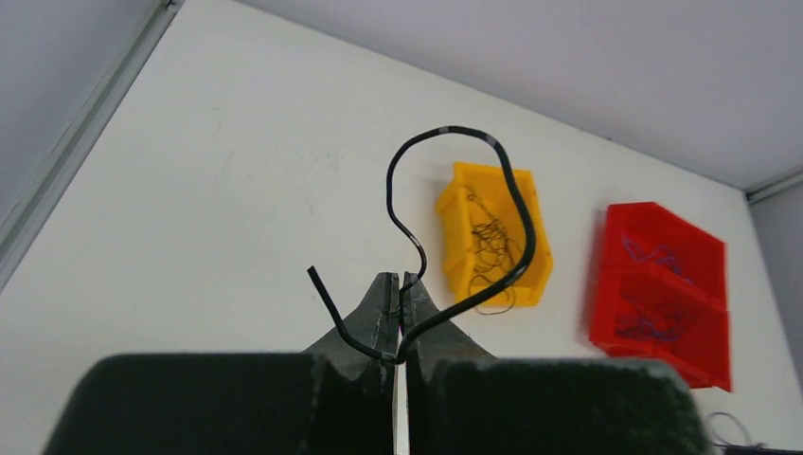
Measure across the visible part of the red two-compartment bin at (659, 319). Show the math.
Actual size ≈ 18.3 cm
Opposite edges: (597, 283), (726, 303)
Size in pixels = √((726 - 597)² + (303 - 283)²) = 131 px
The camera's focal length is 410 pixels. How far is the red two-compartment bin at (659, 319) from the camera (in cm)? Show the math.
Depth = focal length · actual size / size in pixels = 410 · 18.3 / 131 = 57.3 cm
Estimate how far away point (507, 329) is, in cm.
54.6
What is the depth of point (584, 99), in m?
0.741
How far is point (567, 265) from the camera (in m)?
0.623
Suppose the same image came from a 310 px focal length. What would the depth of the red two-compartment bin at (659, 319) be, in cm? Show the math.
Depth = focal length · actual size / size in pixels = 310 · 18.3 / 131 = 43.3 cm
